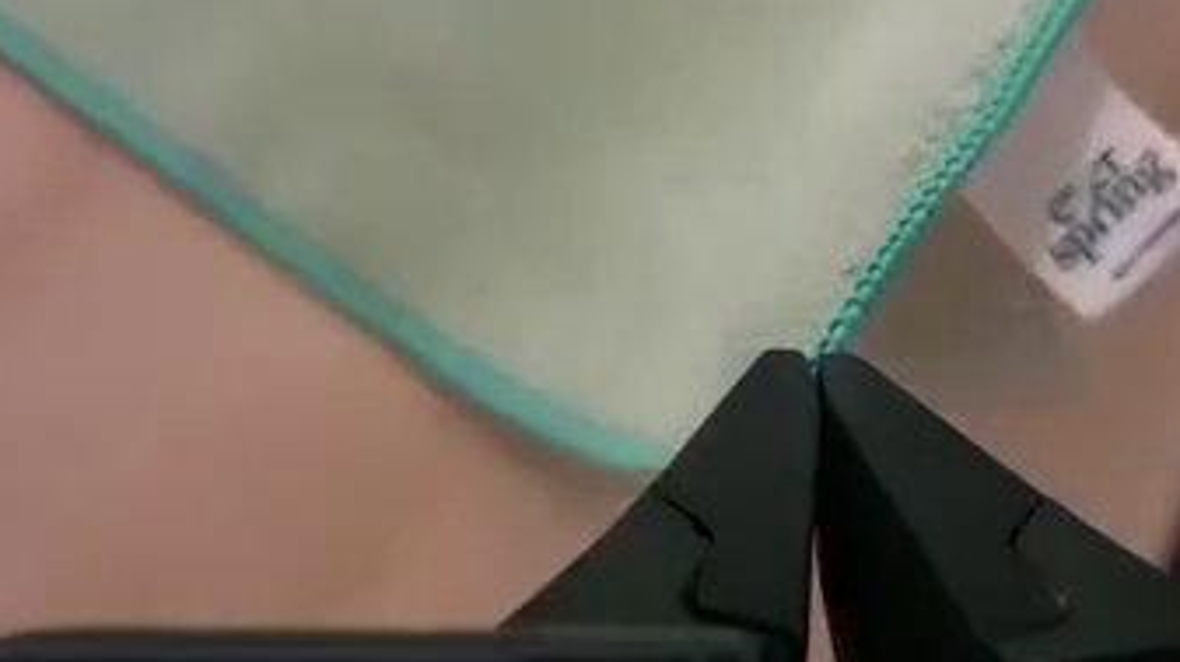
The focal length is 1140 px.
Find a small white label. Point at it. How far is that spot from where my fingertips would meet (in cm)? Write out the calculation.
Where the fingertips would meet: pixel (830, 412), depth ≈ 11.0 cm
Small white label: pixel (1115, 204), depth ≈ 26.2 cm
Forward = object depth − fingertip depth = 26.2 − 11.0 = 15.2 cm
Right of the fingertips ≈ 8.0 cm
Down from the fingertips ≈ -2.1 cm
Straight-line distance = √(forward² + right² + down²) = √(15.2² + 8.0² + (-2.1)²) = 17.3 cm
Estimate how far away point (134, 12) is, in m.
0.193
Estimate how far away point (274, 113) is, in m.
0.199
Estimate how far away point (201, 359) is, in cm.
18.8
